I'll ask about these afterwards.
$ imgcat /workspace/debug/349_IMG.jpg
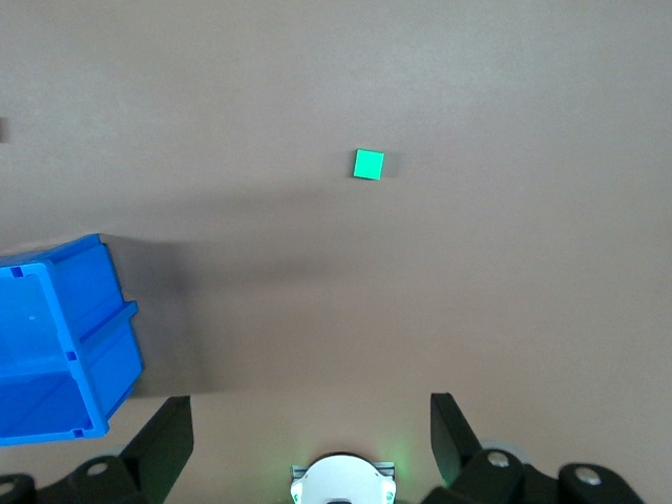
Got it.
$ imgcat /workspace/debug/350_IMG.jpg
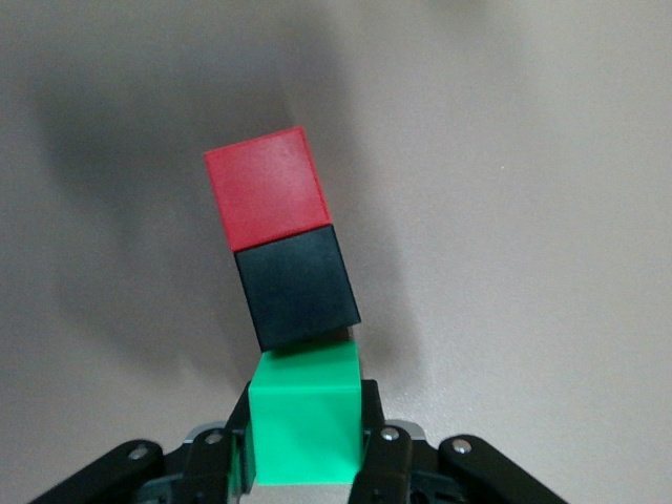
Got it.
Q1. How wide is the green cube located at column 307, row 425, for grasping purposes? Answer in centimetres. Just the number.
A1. 3.1

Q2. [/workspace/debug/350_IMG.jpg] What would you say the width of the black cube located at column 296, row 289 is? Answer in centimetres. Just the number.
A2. 3.2

